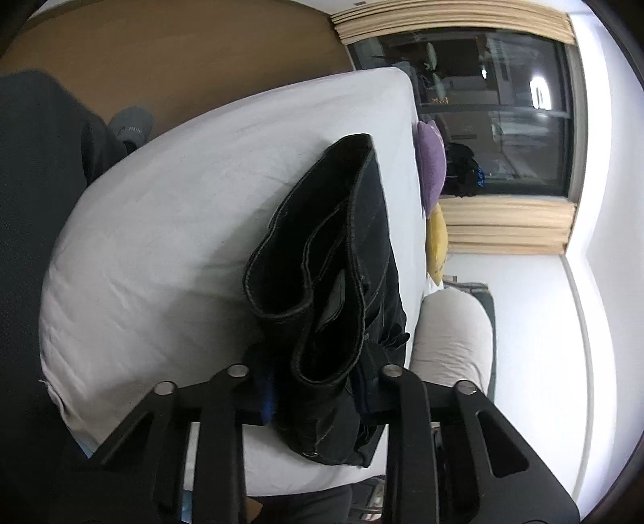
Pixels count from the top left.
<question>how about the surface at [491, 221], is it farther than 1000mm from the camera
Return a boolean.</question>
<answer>true</answer>
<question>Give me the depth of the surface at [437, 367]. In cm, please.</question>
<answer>I'd estimate 84.9cm.</answer>
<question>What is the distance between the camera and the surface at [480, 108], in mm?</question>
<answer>2045mm from the camera.</answer>
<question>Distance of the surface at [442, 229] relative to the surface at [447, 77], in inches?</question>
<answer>Roughly 97.4in.</answer>
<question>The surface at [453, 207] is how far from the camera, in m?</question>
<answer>That's 2.766m.</answer>
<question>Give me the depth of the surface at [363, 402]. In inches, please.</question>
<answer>3.0in.</answer>
